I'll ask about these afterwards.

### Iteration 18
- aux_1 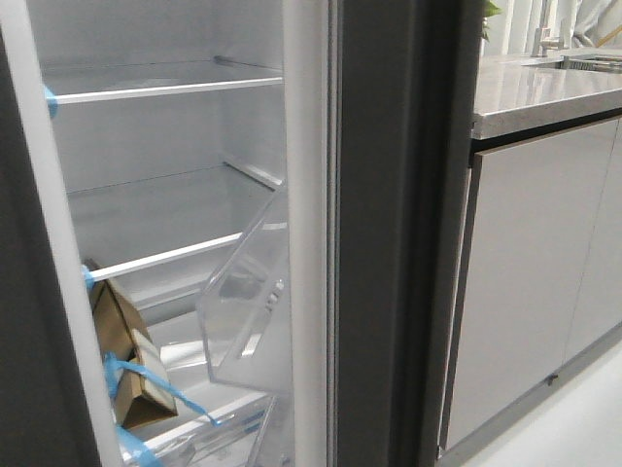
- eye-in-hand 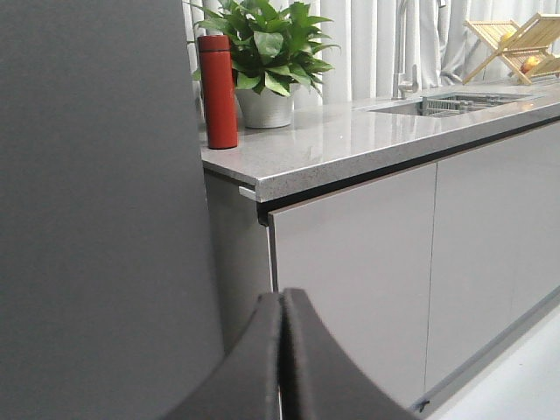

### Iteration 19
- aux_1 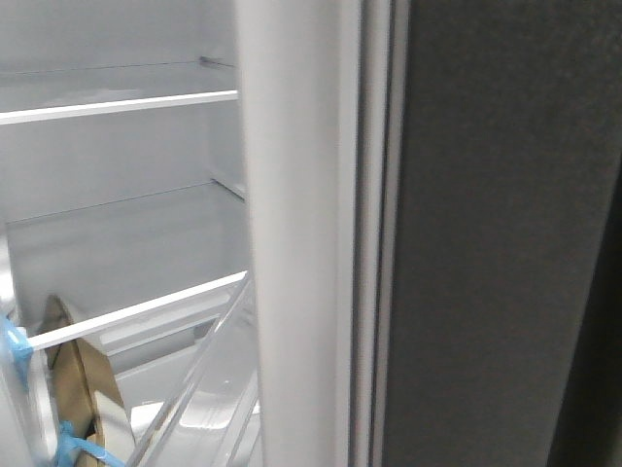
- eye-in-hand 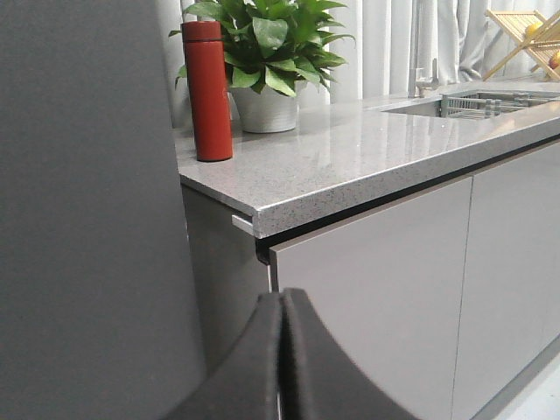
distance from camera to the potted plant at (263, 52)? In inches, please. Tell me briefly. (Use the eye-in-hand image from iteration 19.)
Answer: Approximately 36.3 inches.
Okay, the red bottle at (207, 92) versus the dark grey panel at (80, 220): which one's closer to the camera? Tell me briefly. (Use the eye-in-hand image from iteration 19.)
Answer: the dark grey panel
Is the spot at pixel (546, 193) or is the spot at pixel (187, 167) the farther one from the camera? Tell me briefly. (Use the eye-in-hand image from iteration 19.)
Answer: The spot at pixel (546, 193) lies farther out.
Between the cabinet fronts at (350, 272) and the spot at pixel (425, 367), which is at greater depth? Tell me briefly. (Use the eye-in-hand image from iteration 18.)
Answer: It's the spot at pixel (425, 367).
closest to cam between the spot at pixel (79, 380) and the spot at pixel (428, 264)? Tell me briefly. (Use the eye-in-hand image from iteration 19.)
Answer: It's the spot at pixel (79, 380).
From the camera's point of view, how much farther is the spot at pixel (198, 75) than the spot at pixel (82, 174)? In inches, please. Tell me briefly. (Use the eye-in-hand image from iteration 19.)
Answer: 12.0 inches, approximately.
